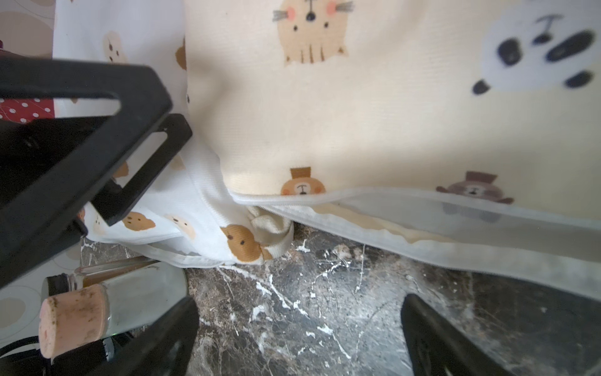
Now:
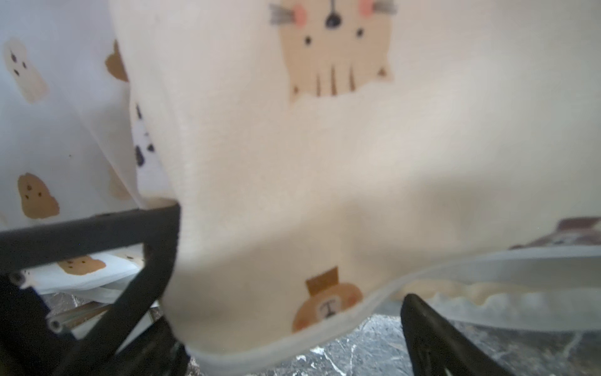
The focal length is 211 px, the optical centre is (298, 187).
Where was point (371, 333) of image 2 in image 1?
[379, 323]
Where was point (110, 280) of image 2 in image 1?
[156, 239]
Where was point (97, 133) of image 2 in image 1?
hidden
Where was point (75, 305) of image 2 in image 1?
[127, 257]
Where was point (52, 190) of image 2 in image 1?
hidden
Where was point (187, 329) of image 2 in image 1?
moved
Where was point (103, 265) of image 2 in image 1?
[153, 225]
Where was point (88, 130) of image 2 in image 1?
hidden
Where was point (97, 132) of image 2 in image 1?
hidden
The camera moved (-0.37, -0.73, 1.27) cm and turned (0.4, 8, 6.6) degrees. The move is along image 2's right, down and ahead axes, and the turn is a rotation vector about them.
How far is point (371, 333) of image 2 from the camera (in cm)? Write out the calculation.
Match in image 1: (379, 323)
Lens distortion: small, but non-square pixels can throw off triangulation
Depth by eye ≈ 14.3 cm
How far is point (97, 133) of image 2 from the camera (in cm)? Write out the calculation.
Match in image 1: hidden, so can't triangulate
Depth by eye ≈ 13.0 cm
